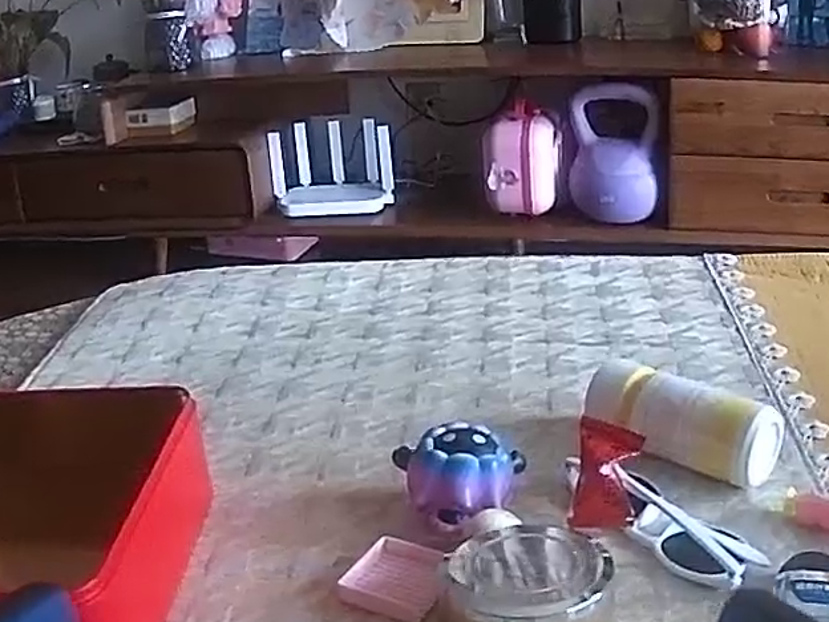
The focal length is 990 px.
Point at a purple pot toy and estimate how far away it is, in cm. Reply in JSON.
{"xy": [459, 471], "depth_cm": 46.8}
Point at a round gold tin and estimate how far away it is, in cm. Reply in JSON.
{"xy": [525, 590], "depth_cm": 38.9}
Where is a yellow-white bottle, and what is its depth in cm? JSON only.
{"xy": [680, 423], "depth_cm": 50.3}
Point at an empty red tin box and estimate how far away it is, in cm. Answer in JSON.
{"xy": [12, 518], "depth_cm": 52.1}
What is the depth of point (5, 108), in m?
2.272
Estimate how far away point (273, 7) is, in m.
2.107
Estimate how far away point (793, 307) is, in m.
0.699
